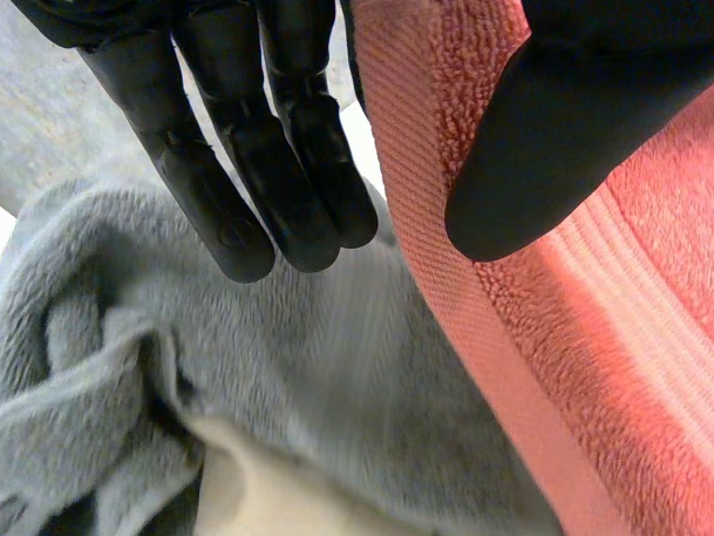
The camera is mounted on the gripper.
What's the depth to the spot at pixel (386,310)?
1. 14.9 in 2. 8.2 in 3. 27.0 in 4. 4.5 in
2
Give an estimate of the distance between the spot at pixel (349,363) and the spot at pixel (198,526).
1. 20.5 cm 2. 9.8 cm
2
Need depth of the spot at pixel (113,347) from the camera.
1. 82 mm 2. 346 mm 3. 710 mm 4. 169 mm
4
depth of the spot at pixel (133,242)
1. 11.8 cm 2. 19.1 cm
2
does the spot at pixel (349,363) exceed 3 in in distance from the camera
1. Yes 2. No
1
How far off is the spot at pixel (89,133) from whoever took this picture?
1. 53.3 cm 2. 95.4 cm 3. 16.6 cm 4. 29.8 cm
1
